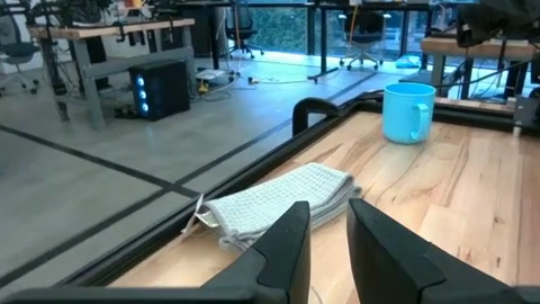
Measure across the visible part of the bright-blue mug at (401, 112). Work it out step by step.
Actual size ~ 8.0 cm
Edge pixels: (383, 111), (432, 114)
Size in pixels = sqrt((432 - 383)**2 + (114 - 111)**2) = 49 px
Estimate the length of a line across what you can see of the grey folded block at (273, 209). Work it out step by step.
Actual size ~ 17.3 cm
Edge pixels: (217, 229), (354, 181)
Size in pixels = sqrt((354 - 217)**2 + (229 - 181)**2) = 145 px
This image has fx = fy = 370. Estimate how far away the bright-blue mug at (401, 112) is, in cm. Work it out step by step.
Depth = focal length * actual size / size in pixels = 370 * 8.0 / 49 = 60.4 cm
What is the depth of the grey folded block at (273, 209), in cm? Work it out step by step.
Depth = focal length * actual size / size in pixels = 370 * 17.3 / 145 = 44.1 cm
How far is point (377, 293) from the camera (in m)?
0.079
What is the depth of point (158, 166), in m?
2.566
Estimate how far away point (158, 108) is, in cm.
347.0
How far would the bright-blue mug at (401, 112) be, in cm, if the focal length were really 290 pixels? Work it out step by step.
Depth = focal length * actual size / size in pixels = 290 * 8.0 / 49 = 47.3 cm
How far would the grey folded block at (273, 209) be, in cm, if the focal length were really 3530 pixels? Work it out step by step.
Depth = focal length * actual size / size in pixels = 3530 * 17.3 / 145 = 421.2 cm
